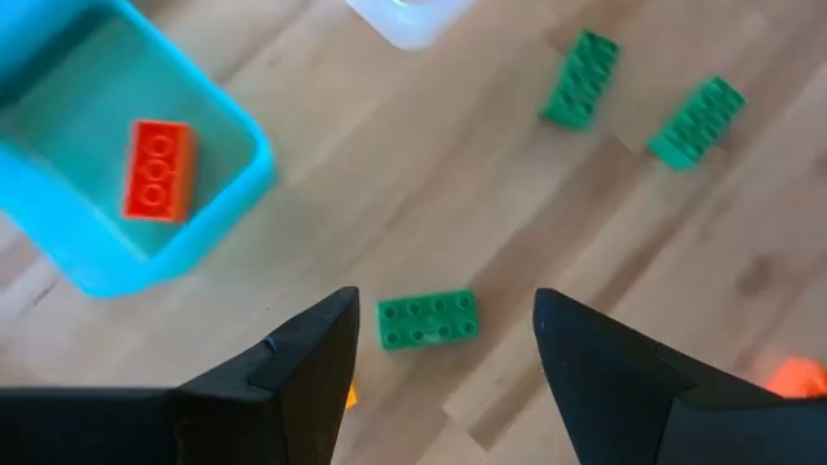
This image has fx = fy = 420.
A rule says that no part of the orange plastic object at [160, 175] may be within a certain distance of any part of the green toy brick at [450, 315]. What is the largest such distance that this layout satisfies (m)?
0.138
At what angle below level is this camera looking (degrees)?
84
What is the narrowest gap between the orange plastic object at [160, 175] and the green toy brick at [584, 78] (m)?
0.238
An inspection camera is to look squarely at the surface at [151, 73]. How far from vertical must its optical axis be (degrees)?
1
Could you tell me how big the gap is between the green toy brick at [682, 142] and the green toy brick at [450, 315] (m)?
0.168
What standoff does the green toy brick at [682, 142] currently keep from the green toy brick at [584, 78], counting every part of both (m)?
0.046
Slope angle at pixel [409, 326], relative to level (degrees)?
2
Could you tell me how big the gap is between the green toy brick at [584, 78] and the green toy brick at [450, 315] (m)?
0.134
